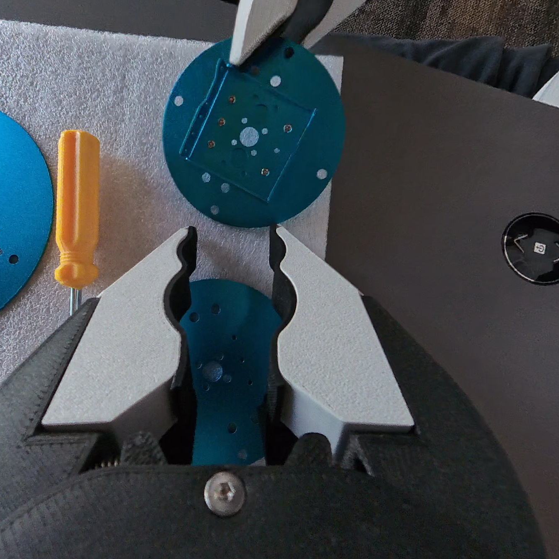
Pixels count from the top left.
1. How far back from the lens is point (336,159)? In cm, please. Reply in plain English.
About 14.6 centimeters from the camera.
2. How far back from the lens is point (49,279)? In cm, please. Reply in plain English.
About 14.2 centimeters from the camera.
3. How far back from the lens is point (6,233)? In cm, please. Reply in plain English.
About 13.9 centimeters from the camera.
4. How far back from the lens is point (219,25)? In cm, please. Reply in plain English.
About 16.9 centimeters from the camera.
5. How far back from the lens is point (409,178)? In cm, please. Reply in plain English.
About 17.3 centimeters from the camera.
